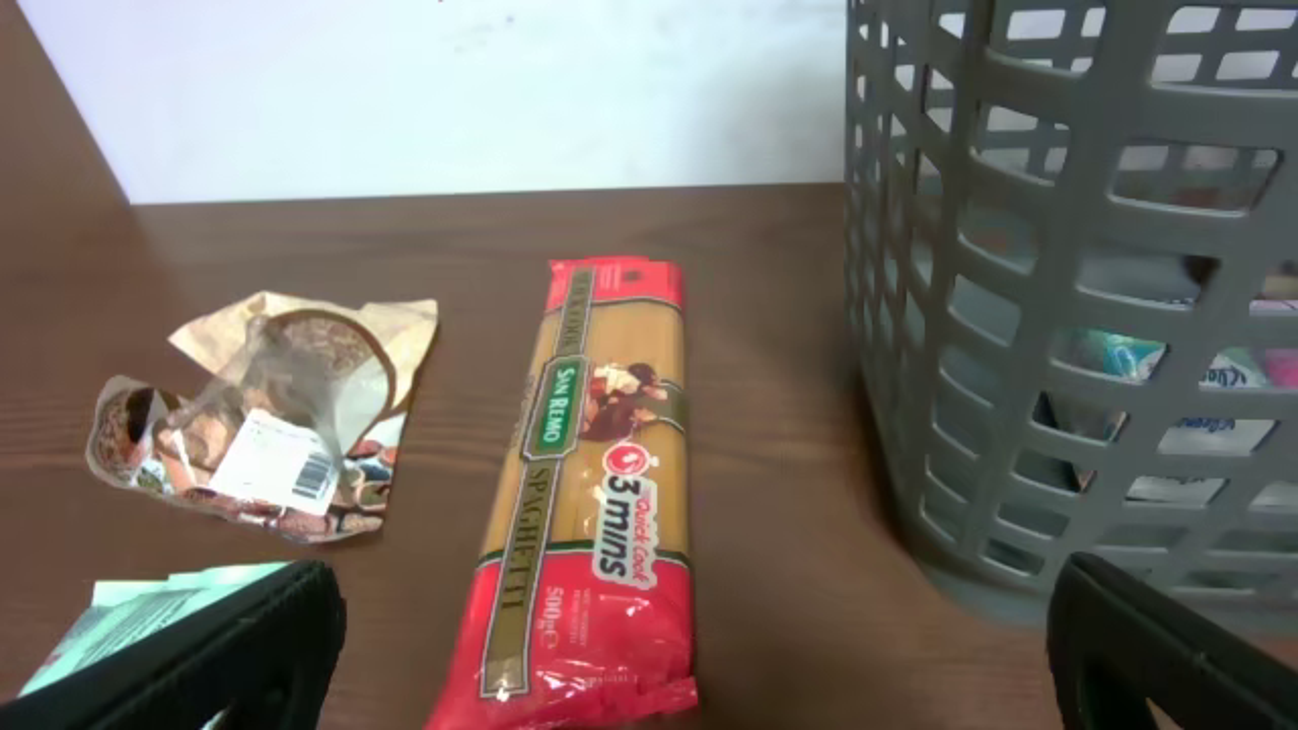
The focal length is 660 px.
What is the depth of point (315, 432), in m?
0.33
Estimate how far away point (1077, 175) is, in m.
0.14
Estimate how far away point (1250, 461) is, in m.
0.17
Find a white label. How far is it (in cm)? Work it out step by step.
Position in the image: (276, 469)
Opposite edges: (229, 446), (334, 489)
Span in pixels = sqrt((334 - 229)^2 + (489 - 446)^2) = 113 px
Physical span ≈ 5.1 cm
Distance from the camera = focal length * physical span / span in pixels = 660 * 5.1 / 113 = 29.8 cm
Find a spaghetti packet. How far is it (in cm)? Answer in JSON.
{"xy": [574, 647], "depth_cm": 22.5}
